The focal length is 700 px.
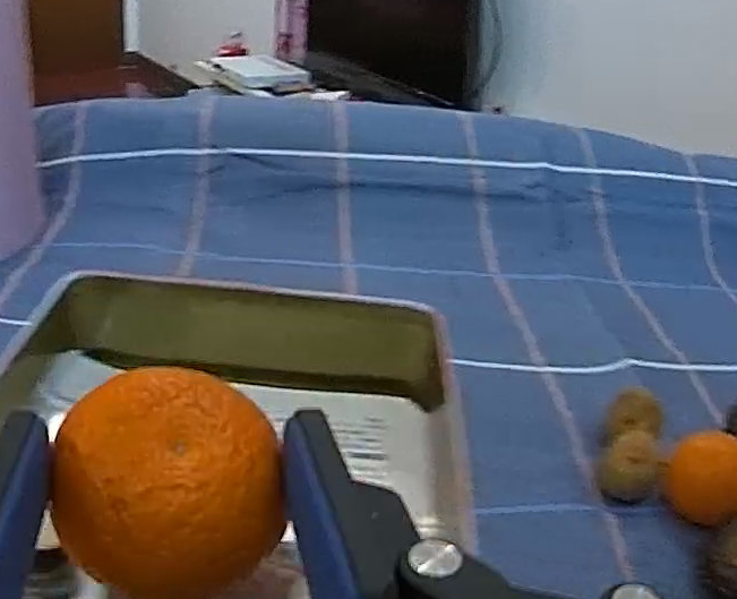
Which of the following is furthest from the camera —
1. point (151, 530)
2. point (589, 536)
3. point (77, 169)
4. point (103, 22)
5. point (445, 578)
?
point (103, 22)

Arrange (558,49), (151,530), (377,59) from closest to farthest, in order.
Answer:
(151,530) < (558,49) < (377,59)

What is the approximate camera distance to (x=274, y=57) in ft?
8.271

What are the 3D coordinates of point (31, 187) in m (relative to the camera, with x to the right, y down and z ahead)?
(-0.196, -0.066, 0.368)

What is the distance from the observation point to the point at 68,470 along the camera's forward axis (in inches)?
4.24

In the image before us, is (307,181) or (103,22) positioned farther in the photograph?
(103,22)

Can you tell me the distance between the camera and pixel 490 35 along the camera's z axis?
173.8cm

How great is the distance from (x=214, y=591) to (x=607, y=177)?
0.421 metres

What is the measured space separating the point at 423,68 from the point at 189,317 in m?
1.639

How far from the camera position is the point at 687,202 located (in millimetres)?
463

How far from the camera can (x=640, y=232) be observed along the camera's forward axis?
0.453 meters

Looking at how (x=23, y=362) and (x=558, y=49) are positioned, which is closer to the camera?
(x=23, y=362)

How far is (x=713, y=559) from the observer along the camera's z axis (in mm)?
215

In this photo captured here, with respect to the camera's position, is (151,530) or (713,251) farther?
(713,251)

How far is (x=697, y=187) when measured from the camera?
46.7 cm

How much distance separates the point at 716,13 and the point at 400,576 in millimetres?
1453

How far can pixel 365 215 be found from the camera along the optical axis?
1.401 feet

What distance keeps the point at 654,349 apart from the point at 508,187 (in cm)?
14.8

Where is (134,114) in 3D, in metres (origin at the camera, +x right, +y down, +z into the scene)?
(-0.156, -0.126, 0.437)

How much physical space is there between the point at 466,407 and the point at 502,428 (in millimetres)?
19

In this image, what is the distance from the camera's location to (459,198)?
0.440m

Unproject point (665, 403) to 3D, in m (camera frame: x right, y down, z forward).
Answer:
(0.146, 0.050, 0.311)

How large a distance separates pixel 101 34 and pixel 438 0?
307.1 centimetres
